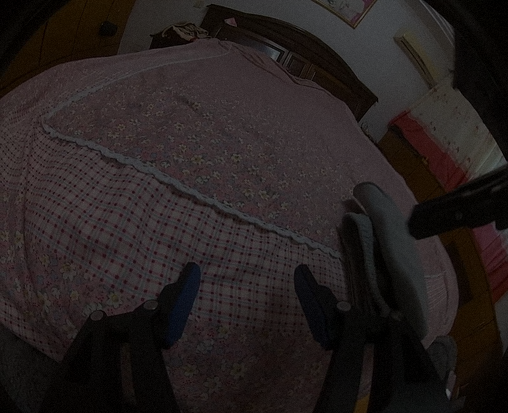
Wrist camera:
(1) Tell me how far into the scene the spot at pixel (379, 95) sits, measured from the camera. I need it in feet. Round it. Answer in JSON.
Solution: {"answer_ft": 6}
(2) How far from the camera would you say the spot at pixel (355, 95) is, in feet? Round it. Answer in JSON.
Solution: {"answer_ft": 6}
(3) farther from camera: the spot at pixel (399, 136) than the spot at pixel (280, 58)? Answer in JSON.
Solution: {"answer": true}
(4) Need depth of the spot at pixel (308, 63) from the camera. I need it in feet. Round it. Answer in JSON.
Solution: {"answer_ft": 6}
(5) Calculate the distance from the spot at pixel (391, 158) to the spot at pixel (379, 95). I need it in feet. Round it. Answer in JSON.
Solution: {"answer_ft": 3}
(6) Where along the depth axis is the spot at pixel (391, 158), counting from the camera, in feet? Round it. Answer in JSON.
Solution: {"answer_ft": 7}
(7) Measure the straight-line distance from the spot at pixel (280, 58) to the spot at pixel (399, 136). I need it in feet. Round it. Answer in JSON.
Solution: {"answer_ft": 7}
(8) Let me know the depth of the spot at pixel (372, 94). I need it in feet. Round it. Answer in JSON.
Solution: {"answer_ft": 6}
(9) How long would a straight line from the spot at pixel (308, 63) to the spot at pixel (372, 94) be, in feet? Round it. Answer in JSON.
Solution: {"answer_ft": 4}
